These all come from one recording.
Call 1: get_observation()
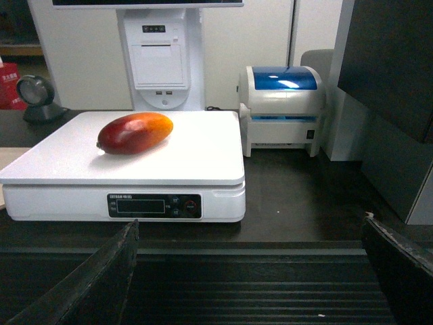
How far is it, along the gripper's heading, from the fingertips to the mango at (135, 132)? 29.5 cm
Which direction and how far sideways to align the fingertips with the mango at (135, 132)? left: 14.1 cm
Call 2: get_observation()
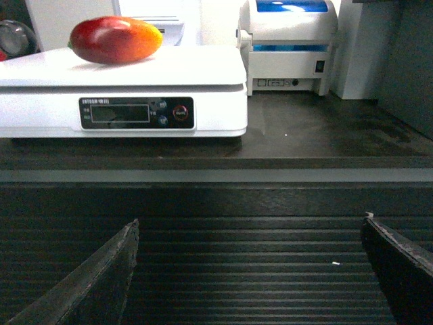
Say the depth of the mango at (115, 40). 33.6 cm
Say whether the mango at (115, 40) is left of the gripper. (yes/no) yes
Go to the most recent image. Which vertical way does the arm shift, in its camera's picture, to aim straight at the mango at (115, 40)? up
